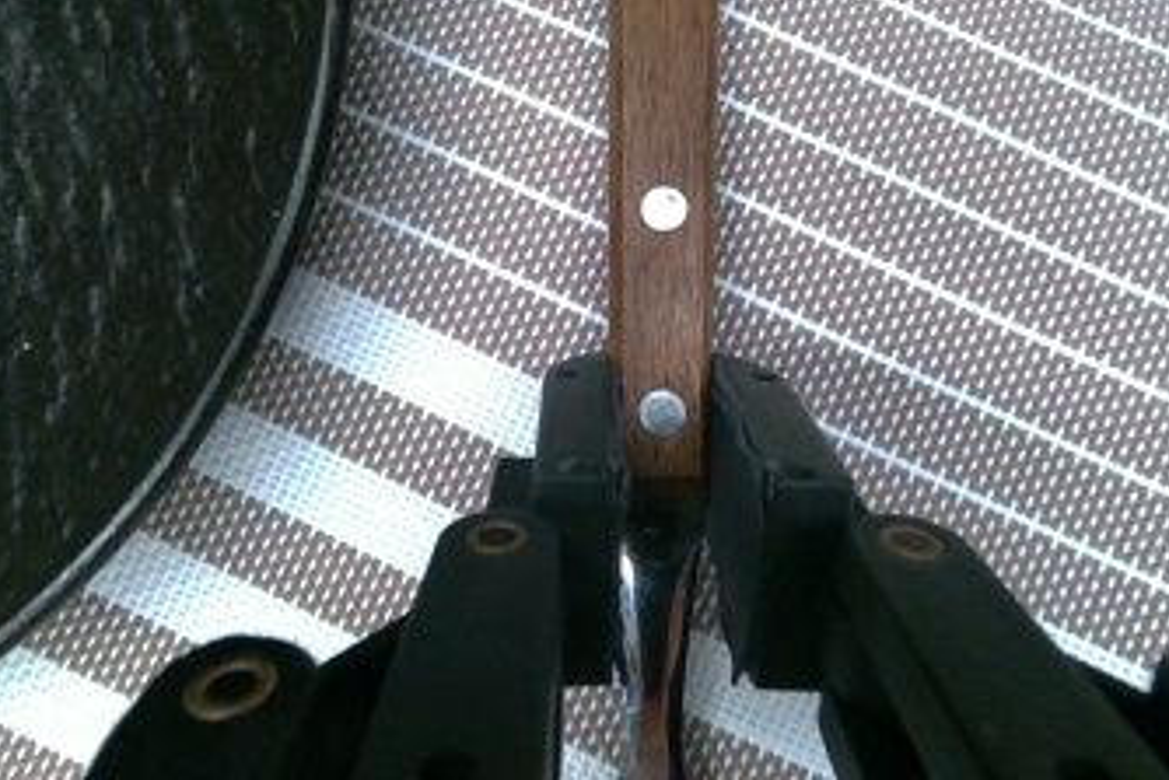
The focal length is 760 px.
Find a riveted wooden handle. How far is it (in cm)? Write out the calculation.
Location: (666, 134)
Endpoints: (611, 210), (713, 211)
Span in the image = √((713 - 611)² + (211 - 210)²) = 102 px
Actual span ≈ 1.2 cm
Depth = focal length × actual span / span in the image = 760 × 1.2 / 102 = 8.9 cm
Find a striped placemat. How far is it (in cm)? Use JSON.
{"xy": [978, 257], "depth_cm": 11.5}
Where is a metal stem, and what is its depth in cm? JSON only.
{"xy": [649, 638], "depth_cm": 8.8}
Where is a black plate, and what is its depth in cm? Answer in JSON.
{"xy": [36, 292], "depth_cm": 10.3}
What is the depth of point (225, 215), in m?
0.10
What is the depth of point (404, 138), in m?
0.12
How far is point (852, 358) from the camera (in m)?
0.12
